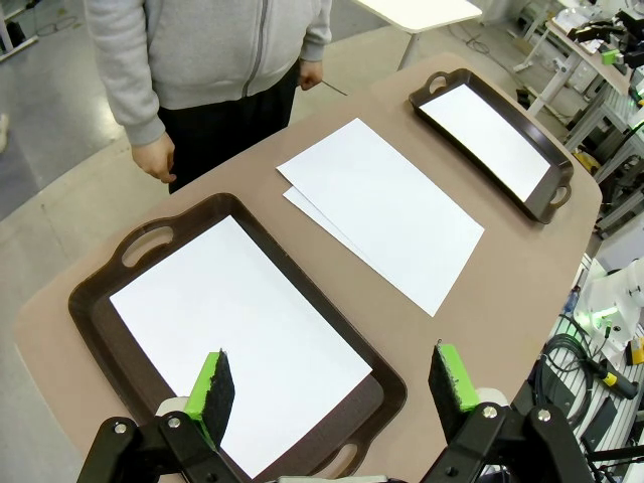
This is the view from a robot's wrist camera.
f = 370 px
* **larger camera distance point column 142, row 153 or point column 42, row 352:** Point column 142, row 153
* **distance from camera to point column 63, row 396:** 36.6 cm
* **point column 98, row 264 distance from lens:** 44.9 cm
